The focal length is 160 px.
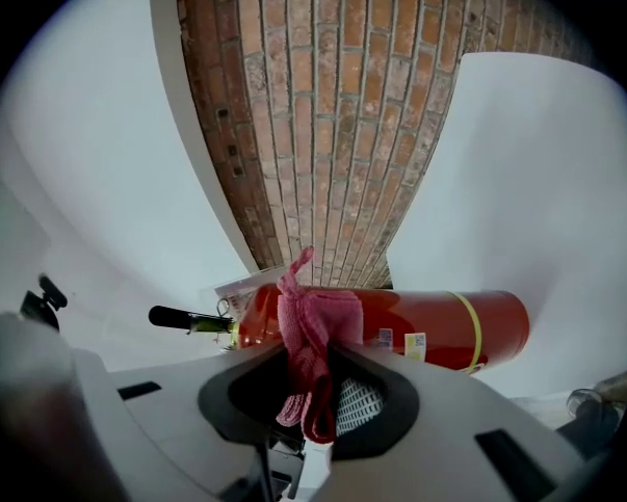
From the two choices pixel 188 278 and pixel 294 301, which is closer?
pixel 294 301

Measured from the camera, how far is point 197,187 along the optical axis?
38.9cm

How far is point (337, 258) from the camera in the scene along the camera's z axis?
2.745ft

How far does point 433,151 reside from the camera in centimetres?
37.5

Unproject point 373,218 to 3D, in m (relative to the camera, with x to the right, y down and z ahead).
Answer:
(0.243, -0.132, 0.612)

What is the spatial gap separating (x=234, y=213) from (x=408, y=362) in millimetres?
742

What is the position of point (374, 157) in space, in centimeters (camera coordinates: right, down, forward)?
(18.6, -28.7, 43.1)

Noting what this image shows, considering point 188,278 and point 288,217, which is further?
point 188,278

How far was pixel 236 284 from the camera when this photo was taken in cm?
17.9

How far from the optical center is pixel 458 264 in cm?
29.5

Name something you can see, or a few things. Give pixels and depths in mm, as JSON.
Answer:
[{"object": "cloth", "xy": [311, 326], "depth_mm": 95}, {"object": "red cylinder", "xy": [440, 318], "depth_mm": 126}]

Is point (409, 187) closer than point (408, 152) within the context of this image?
No

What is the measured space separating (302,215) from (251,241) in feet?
1.084

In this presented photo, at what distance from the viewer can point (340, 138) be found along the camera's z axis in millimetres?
402

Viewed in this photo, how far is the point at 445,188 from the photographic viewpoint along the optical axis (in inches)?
13.57

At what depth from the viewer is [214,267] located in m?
0.740

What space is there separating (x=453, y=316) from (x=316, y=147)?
50.2cm

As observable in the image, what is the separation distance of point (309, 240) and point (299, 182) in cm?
29.7
